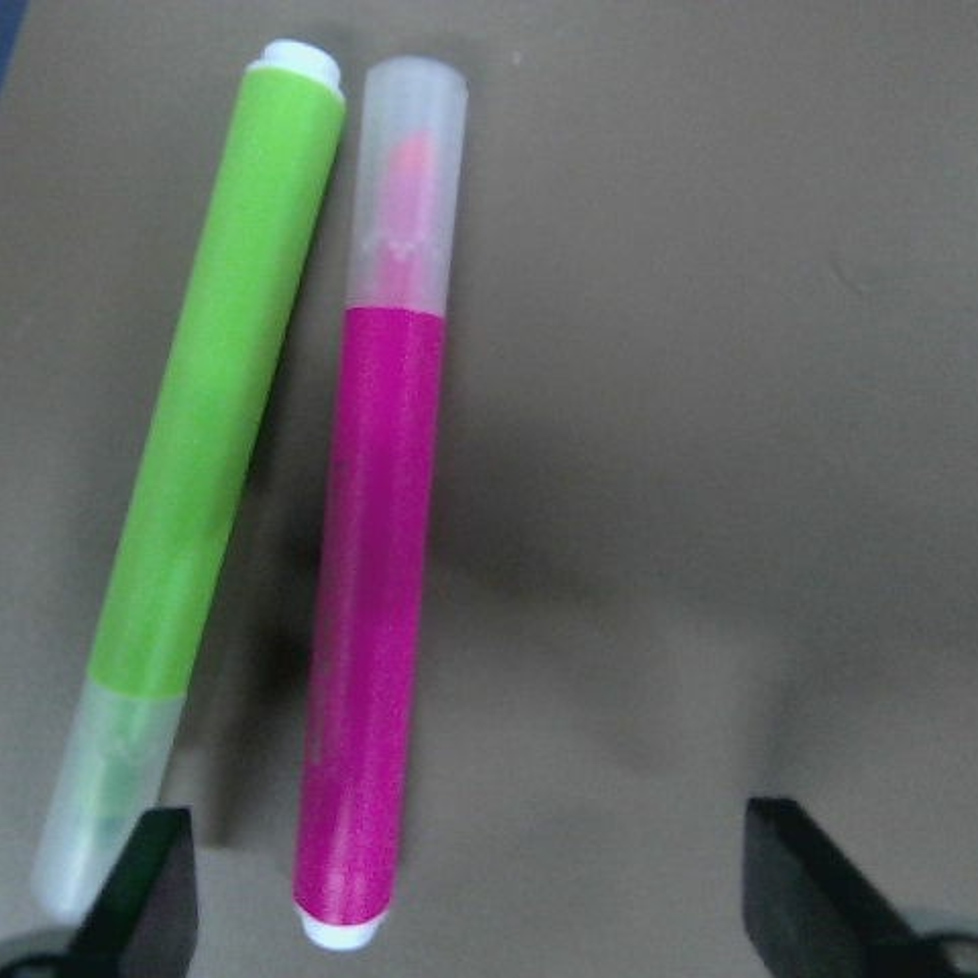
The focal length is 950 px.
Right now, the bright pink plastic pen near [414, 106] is 12 cm from the gripper tips.
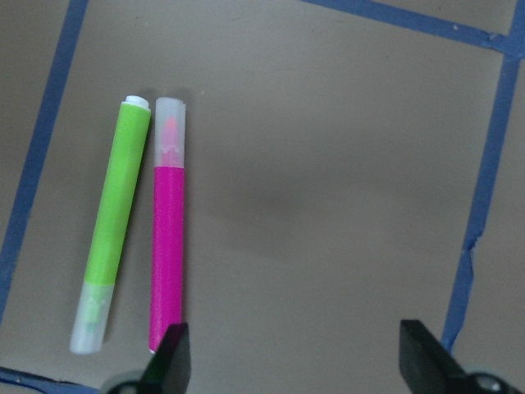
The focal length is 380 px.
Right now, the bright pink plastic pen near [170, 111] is 13 cm from the gripper tips.
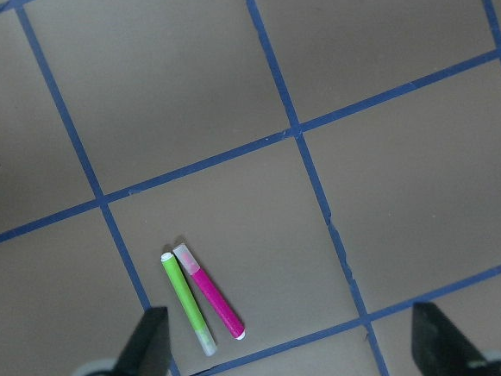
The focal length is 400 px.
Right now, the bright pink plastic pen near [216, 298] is 29 cm from the gripper tips.
